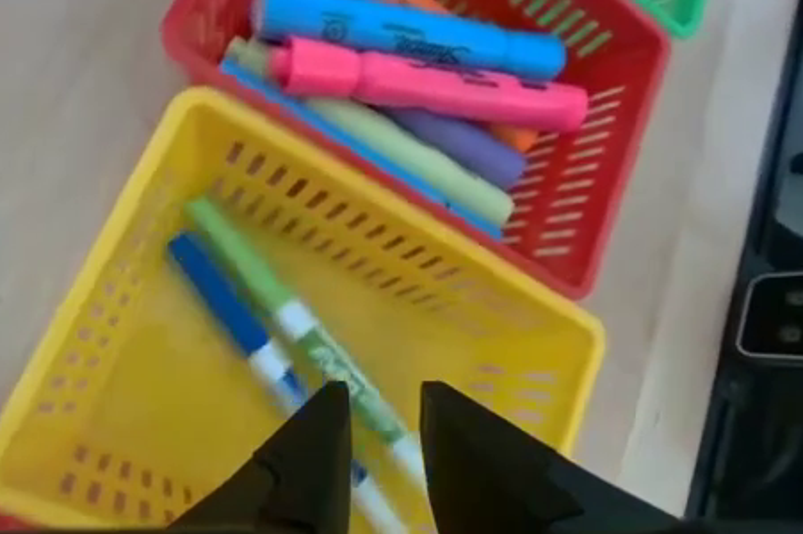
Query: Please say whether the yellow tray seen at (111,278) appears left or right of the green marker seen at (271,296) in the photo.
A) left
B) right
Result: A) left
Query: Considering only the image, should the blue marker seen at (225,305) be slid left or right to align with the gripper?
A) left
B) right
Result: B) right
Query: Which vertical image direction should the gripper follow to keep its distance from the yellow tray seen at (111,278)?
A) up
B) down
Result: B) down
